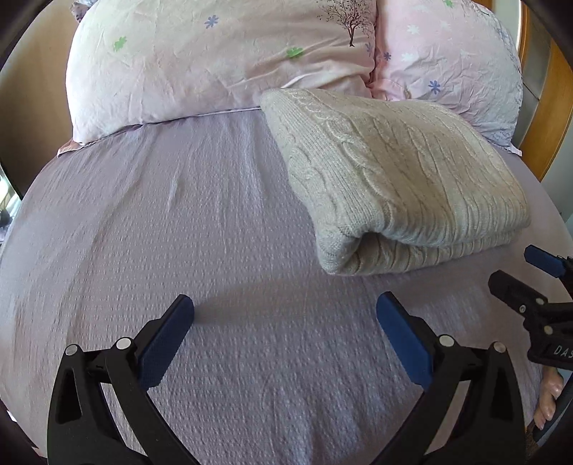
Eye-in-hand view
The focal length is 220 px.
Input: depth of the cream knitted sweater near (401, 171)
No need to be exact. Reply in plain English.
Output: About 10 cm from the camera.
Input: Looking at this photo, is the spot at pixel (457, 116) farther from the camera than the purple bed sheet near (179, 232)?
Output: yes
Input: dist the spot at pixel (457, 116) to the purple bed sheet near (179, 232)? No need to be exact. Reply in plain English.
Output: Best guess: 29 cm.
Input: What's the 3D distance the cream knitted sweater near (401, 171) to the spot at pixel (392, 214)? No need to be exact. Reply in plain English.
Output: My estimate is 3 cm.
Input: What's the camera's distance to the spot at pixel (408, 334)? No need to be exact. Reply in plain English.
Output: 7 cm from the camera.
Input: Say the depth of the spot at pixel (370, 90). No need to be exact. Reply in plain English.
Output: 27 cm.
